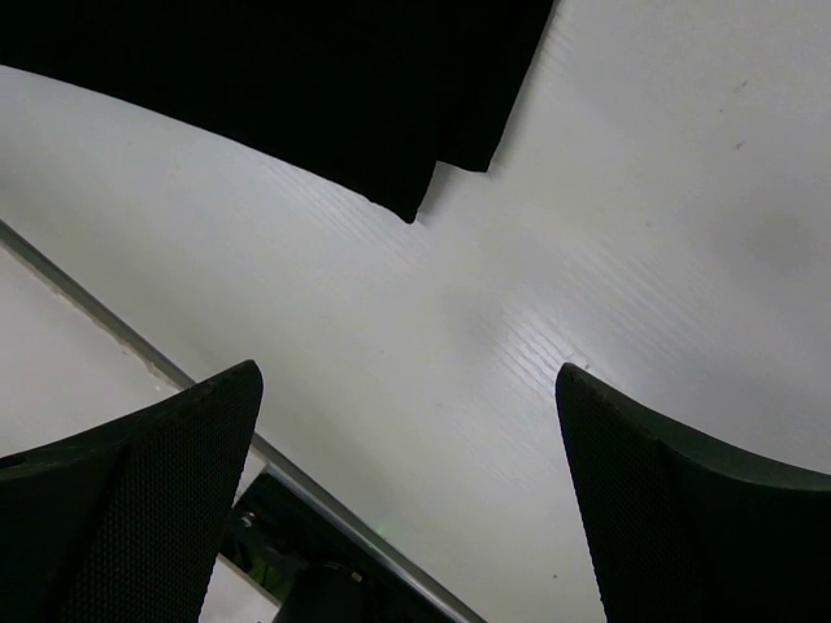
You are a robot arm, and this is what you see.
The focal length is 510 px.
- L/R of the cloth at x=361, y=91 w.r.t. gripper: Left.
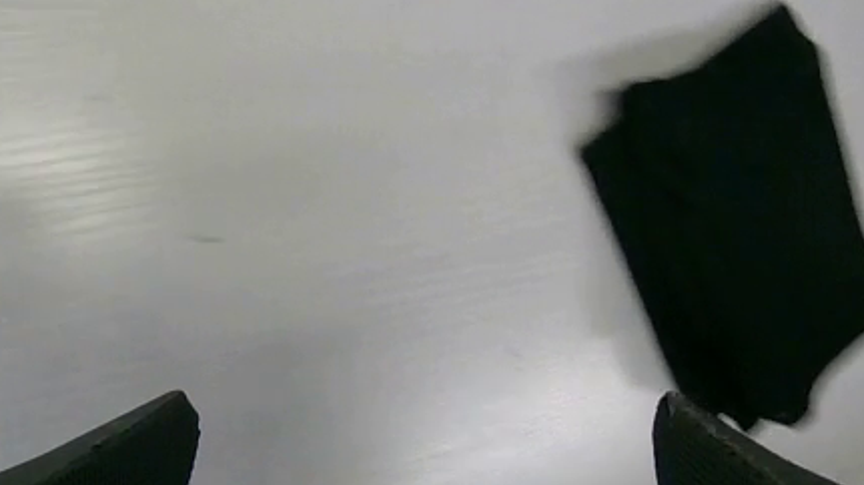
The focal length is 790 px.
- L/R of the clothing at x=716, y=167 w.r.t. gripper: Right.
